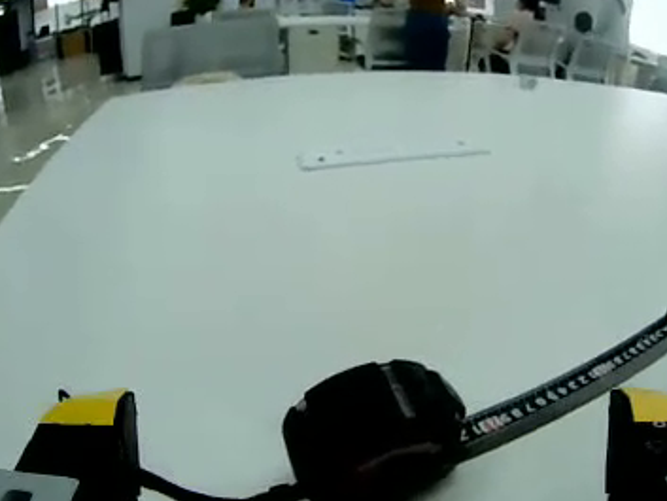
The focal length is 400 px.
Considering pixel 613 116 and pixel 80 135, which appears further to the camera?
pixel 613 116

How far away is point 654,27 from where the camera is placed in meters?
3.475

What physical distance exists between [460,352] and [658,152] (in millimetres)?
702

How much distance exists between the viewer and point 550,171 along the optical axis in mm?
516

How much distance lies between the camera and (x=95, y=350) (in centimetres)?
27.7

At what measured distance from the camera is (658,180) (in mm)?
495

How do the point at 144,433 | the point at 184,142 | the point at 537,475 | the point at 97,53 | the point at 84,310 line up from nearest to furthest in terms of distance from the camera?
the point at 537,475 → the point at 144,433 → the point at 84,310 → the point at 184,142 → the point at 97,53

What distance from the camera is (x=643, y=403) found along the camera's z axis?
7.7cm

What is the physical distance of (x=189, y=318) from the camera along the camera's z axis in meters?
0.312

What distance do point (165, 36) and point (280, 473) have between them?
1.276 m

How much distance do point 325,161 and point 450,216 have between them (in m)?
0.200

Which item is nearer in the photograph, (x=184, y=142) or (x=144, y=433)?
(x=144, y=433)

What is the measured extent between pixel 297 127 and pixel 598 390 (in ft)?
1.916

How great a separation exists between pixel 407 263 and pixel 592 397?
0.658 feet

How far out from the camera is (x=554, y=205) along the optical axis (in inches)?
17.26

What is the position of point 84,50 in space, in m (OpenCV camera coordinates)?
(-3.796, -2.708, 4.512)

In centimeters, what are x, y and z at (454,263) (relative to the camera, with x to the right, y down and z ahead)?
(11.1, 1.3, 35.9)

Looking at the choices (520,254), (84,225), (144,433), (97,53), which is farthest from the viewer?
(97,53)

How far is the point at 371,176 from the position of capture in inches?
19.85

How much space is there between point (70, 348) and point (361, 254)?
0.915ft

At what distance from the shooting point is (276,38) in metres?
1.126

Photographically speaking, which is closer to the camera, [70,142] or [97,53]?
[70,142]

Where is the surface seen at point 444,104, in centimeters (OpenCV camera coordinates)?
(22.7, -30.0, 76.8)
